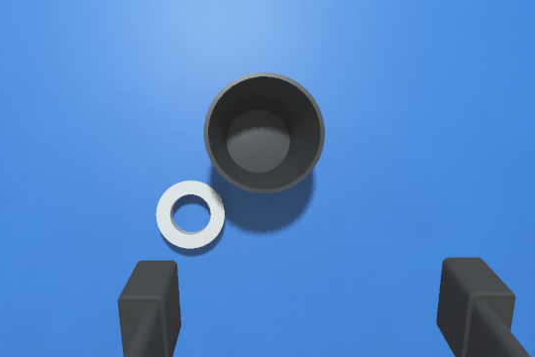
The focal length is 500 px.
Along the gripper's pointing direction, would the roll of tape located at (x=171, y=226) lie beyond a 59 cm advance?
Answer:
Nope
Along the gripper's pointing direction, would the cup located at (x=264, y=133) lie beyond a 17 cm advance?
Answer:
Yep
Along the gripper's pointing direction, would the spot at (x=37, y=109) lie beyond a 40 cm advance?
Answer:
Nope
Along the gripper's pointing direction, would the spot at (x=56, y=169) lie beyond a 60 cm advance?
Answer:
Nope
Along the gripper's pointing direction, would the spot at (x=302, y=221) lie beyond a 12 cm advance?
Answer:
Yep
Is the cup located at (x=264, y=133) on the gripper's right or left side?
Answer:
Left
